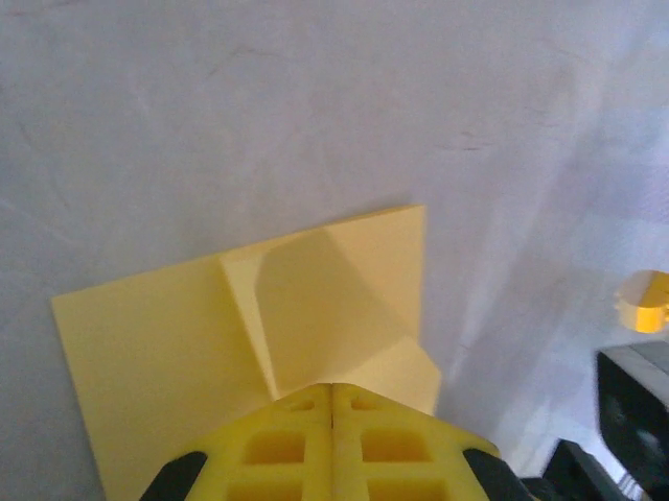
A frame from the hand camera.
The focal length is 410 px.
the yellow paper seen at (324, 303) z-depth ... 10.6 cm.
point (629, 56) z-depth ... 23.8 cm.
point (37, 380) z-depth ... 6.7 cm.
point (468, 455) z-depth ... 6.1 cm.
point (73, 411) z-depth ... 7.2 cm.
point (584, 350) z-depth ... 29.0 cm.
